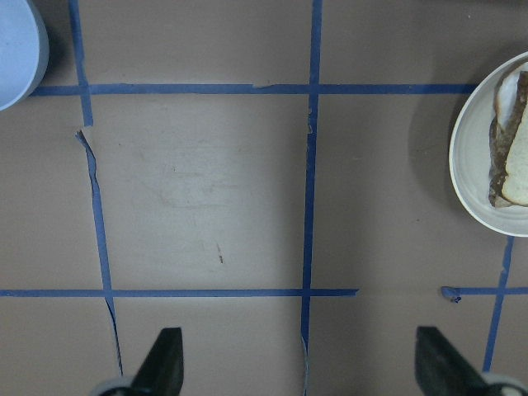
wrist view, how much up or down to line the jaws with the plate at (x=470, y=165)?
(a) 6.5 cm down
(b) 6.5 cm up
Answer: (b)
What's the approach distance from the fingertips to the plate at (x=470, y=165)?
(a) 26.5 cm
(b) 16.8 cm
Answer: (a)
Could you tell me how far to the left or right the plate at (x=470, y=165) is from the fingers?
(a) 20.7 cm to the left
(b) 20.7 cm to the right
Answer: (b)
